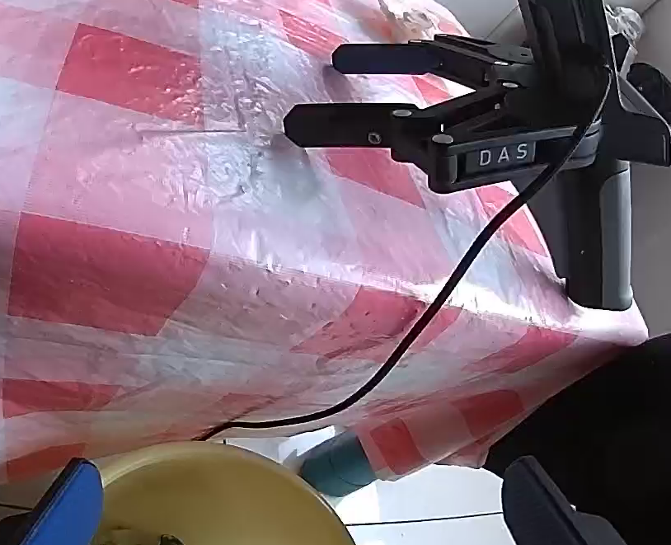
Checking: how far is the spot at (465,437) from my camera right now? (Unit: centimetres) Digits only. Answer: 41.4
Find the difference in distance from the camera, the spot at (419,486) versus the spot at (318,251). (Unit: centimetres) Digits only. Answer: 55.3
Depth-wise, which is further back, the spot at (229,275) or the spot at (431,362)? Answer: spot at (431,362)
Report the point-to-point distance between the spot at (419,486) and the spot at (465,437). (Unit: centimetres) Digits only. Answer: 36.5
